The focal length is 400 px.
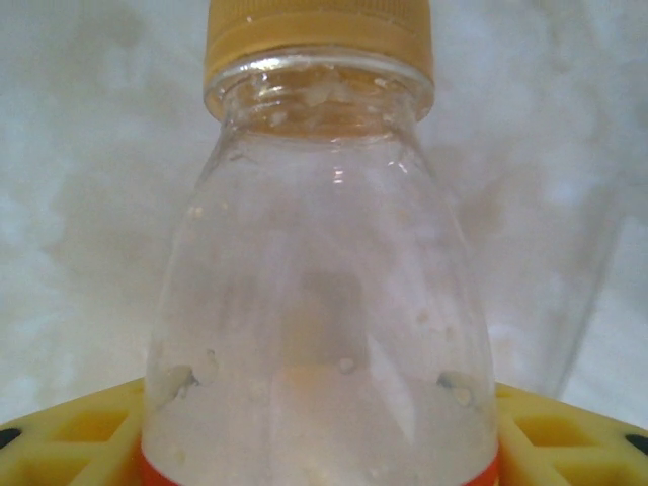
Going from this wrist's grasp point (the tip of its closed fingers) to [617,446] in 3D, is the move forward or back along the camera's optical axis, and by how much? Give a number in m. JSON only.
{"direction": "back", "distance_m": 0.034}

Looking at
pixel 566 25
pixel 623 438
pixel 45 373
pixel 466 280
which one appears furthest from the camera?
pixel 566 25

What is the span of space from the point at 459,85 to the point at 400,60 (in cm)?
9.3

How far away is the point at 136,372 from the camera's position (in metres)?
0.125

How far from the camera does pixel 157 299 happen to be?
0.420ft

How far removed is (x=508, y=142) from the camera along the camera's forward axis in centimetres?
15.8

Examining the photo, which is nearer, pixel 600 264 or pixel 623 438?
pixel 623 438

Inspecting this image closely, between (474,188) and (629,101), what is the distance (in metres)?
0.087

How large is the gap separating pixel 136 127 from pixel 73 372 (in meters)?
0.080

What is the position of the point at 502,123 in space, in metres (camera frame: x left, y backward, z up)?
(-0.074, -0.158, 0.049)

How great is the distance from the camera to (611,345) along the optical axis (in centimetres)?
16.1

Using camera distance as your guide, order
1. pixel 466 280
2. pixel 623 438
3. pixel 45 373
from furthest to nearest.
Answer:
1. pixel 466 280
2. pixel 45 373
3. pixel 623 438

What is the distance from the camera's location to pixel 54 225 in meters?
0.123

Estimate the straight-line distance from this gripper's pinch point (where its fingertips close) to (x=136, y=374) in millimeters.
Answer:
66

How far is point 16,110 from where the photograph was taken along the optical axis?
4.87 inches

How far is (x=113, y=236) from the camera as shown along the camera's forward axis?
0.416ft

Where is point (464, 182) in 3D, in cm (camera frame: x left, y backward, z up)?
(-5.6, -15.3, 2.4)

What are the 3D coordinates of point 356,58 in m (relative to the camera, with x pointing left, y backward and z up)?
(-0.007, -0.074, 0.035)

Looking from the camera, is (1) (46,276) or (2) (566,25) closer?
(1) (46,276)

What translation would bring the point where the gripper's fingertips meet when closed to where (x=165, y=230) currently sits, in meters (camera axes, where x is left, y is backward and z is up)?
(0.050, -0.036, 0.039)

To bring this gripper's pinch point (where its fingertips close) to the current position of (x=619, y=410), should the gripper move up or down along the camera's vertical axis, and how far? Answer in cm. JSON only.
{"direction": "down", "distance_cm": 3.2}

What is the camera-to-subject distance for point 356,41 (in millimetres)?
74

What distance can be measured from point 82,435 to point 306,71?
0.248 feet

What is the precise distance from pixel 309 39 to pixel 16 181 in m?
0.106

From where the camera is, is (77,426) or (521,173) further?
(521,173)

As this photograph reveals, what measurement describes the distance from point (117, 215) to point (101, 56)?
5.3cm

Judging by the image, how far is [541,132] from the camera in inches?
6.35
